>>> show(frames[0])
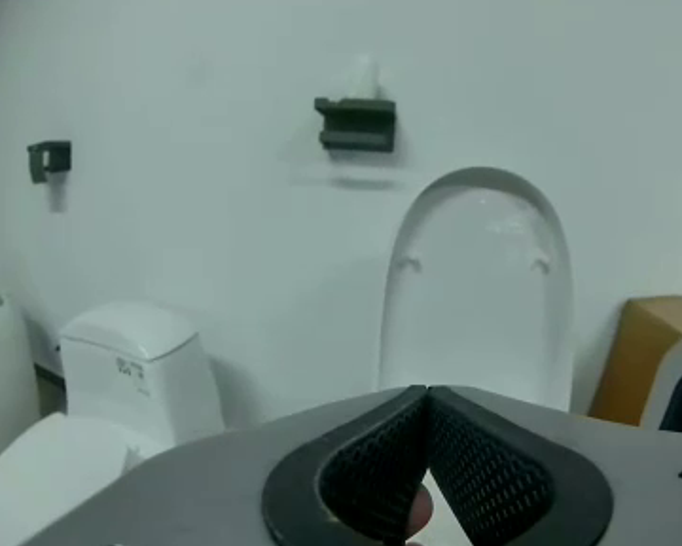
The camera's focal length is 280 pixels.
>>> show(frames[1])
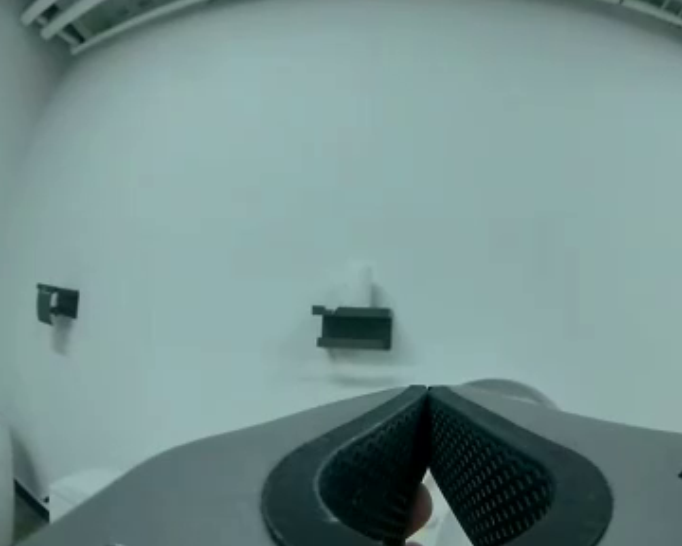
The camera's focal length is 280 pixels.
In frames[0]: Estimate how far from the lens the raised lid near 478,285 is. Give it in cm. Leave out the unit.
48.1

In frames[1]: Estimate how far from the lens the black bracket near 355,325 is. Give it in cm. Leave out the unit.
65.1

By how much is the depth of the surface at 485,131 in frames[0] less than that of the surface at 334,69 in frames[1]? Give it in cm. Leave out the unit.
29.8

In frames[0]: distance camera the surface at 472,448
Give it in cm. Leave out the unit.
7.6

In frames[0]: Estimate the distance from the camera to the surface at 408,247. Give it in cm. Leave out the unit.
48.2

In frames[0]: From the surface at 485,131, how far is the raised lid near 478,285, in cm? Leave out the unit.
37.9

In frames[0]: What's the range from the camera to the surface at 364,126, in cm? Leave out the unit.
58.3

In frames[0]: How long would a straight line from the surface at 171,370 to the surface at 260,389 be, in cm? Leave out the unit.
38.2

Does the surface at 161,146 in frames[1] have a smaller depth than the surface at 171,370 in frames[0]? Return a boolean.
False

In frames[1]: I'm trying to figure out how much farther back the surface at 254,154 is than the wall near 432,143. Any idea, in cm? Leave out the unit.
12.5

